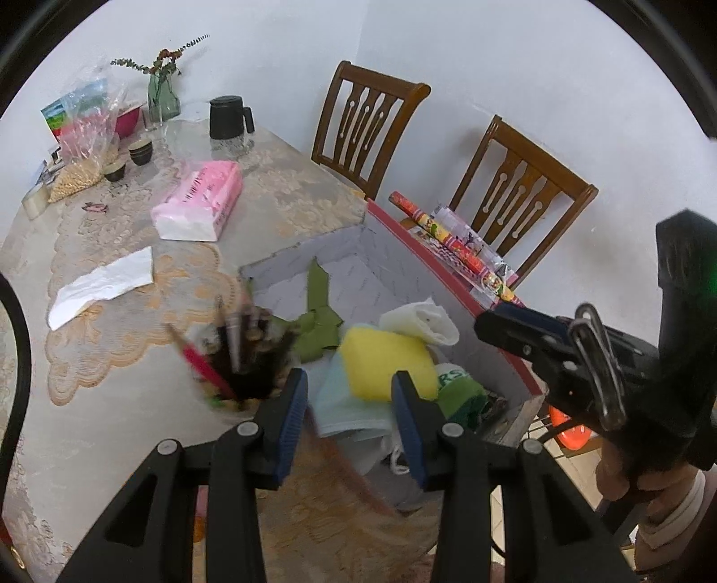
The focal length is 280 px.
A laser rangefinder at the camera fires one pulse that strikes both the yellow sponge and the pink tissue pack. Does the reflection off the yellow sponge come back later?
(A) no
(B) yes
(A) no
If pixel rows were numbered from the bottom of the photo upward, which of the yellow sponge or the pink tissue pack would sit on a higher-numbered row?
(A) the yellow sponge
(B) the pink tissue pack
(B) the pink tissue pack
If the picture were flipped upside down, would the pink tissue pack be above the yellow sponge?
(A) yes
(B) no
(B) no
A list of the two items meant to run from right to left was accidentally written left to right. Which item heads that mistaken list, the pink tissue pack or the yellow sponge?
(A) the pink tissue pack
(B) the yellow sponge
(A) the pink tissue pack
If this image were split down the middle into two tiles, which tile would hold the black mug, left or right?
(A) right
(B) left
(B) left
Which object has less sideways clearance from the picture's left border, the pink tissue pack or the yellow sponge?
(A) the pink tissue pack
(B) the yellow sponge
(A) the pink tissue pack
